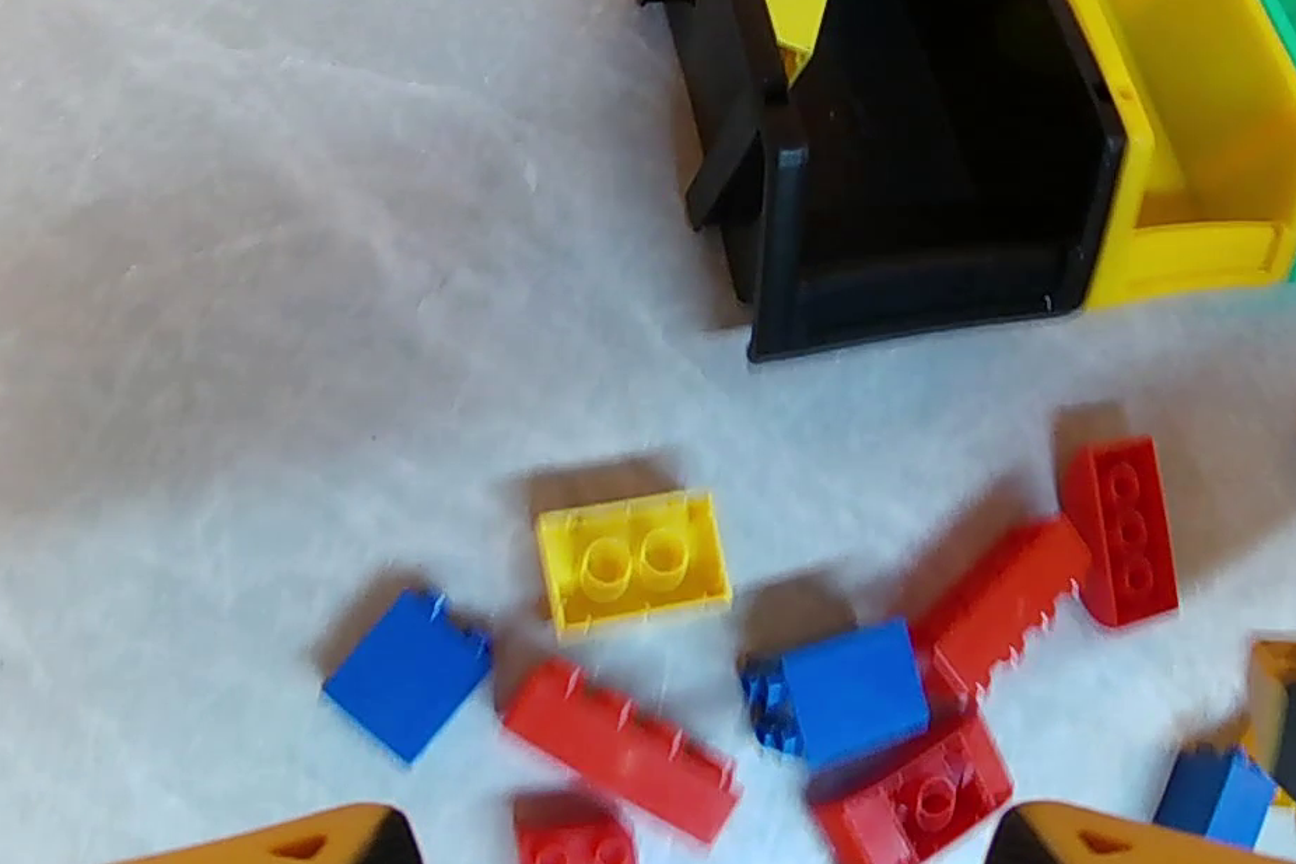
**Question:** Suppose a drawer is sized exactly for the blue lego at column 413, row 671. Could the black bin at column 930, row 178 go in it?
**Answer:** No

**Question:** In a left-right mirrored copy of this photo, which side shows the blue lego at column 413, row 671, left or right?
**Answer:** Right

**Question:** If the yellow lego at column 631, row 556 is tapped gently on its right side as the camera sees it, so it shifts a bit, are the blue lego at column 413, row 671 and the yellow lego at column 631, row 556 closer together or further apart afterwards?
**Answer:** Closer together

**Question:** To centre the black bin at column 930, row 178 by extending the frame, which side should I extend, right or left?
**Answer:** Right

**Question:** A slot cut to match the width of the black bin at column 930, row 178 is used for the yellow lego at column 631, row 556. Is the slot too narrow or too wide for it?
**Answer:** Too wide

